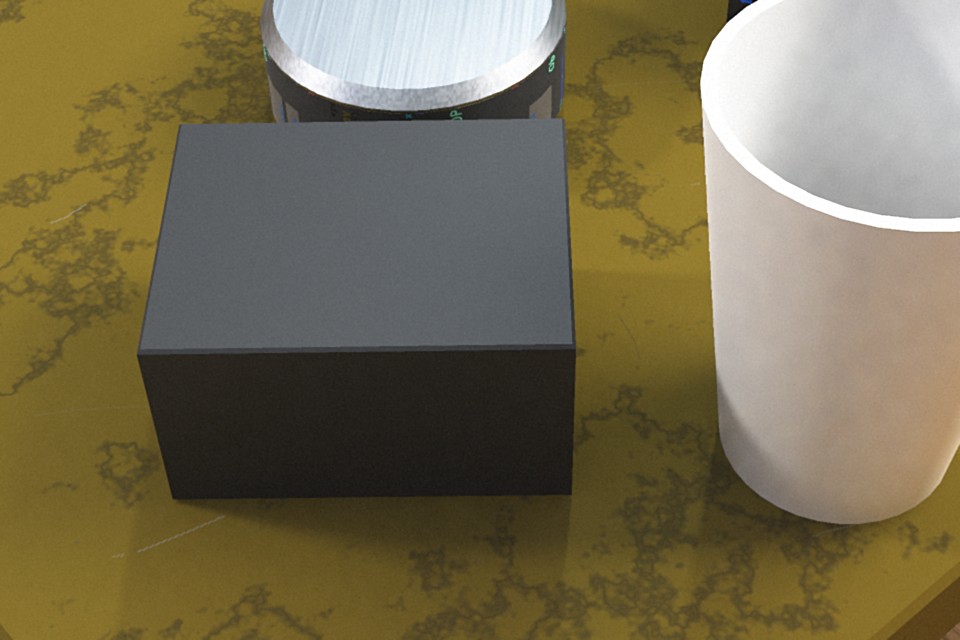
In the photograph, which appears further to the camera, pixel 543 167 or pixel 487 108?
pixel 487 108

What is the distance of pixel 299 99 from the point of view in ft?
1.52

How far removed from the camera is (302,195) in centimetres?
39.9

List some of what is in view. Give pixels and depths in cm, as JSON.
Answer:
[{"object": "can", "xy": [414, 59], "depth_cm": 46.0}]

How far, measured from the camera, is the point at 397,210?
15.54 inches

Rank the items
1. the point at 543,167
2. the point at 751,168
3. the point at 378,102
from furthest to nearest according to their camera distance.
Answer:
1. the point at 378,102
2. the point at 543,167
3. the point at 751,168

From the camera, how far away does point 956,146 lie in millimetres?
381

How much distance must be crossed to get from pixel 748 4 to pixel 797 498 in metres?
0.17

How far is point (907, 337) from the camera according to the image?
33.8 centimetres

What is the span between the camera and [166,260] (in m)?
0.39

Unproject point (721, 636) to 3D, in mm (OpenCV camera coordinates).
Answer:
(53, 69, 376)

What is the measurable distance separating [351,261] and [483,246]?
3.0 centimetres

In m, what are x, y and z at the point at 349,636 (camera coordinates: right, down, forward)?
(-0.029, 0.069, 0.378)

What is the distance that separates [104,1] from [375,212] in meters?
0.19

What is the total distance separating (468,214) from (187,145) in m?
0.07

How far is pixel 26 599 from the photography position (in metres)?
0.39

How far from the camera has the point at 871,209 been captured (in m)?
0.40

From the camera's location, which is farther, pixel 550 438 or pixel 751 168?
pixel 550 438
